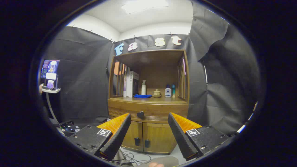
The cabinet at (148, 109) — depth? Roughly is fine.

42 centimetres

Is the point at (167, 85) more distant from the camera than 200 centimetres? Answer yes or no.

no

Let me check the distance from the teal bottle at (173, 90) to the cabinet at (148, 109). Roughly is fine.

41 centimetres

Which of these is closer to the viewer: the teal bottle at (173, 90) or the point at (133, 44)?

the teal bottle at (173, 90)

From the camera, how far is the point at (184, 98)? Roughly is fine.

48 centimetres

